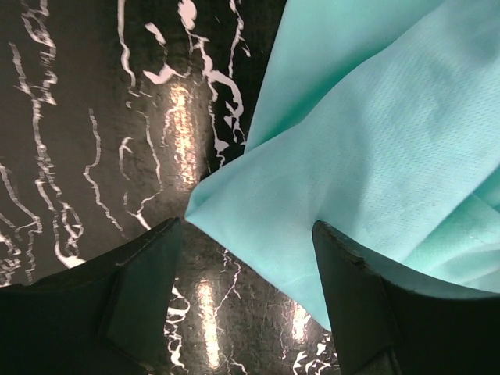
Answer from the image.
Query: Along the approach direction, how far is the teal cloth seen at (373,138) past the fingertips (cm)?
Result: 1.4 centimeters in the pointing direction.
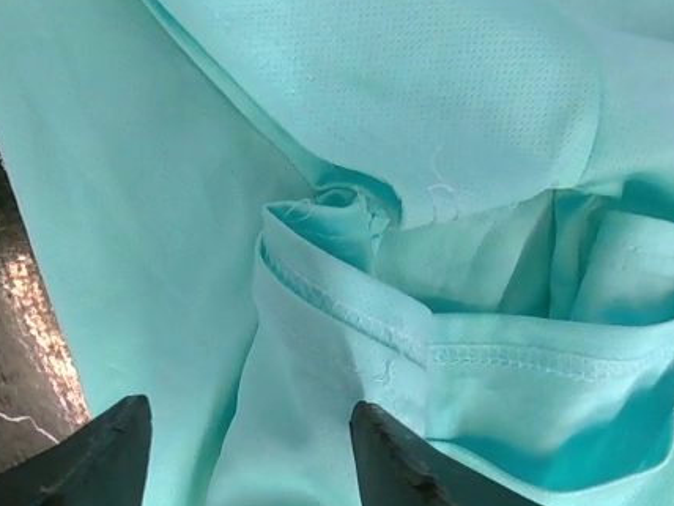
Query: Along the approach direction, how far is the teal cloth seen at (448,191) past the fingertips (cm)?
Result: 4.1 centimeters in the pointing direction.
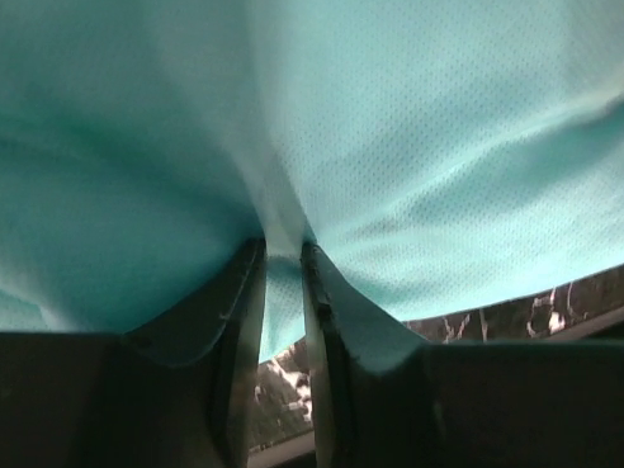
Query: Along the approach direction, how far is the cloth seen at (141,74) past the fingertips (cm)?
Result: 0.5 centimeters in the pointing direction.
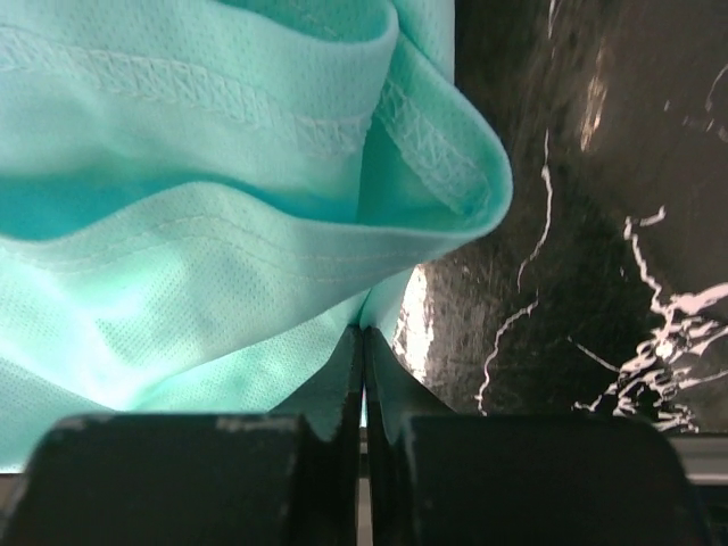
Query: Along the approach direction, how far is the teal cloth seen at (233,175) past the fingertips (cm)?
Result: 0.8 centimeters in the pointing direction.
